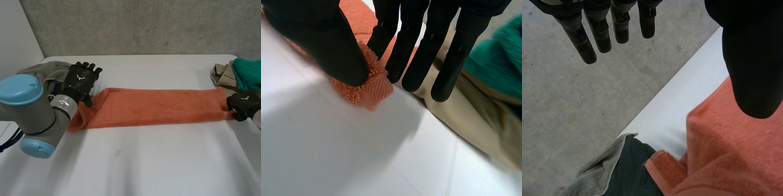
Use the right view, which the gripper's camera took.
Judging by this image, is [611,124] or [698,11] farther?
[698,11]

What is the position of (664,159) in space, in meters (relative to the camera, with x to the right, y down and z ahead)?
(0.016, 0.084, 0.223)

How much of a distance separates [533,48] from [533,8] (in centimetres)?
12.2

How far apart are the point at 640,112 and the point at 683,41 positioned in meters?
0.37

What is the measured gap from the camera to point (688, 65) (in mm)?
634

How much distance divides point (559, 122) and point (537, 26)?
1.036 feet

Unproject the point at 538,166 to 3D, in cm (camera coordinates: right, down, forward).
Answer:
(-38.1, 22.6, 53.0)

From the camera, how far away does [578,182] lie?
0.904 feet

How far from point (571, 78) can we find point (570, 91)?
0.149ft

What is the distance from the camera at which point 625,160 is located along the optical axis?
0.27 metres

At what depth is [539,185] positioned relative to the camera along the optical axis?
0.53m

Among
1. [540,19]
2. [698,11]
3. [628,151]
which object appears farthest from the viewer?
[698,11]

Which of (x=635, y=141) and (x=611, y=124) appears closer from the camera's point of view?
(x=635, y=141)

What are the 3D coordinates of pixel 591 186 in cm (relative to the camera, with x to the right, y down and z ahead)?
(-10.6, 14.9, 27.3)

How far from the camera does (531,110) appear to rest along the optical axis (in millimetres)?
515

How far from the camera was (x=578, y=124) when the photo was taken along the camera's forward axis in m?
0.57

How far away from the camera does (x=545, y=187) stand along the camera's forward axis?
0.54 m

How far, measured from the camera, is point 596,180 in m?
0.29

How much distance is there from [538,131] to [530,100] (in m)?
0.10

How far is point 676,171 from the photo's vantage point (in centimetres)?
20.7

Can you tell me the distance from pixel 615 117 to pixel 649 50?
0.30 m

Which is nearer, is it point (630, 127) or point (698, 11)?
point (630, 127)

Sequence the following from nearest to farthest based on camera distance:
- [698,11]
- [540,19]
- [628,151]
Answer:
[628,151] → [540,19] → [698,11]
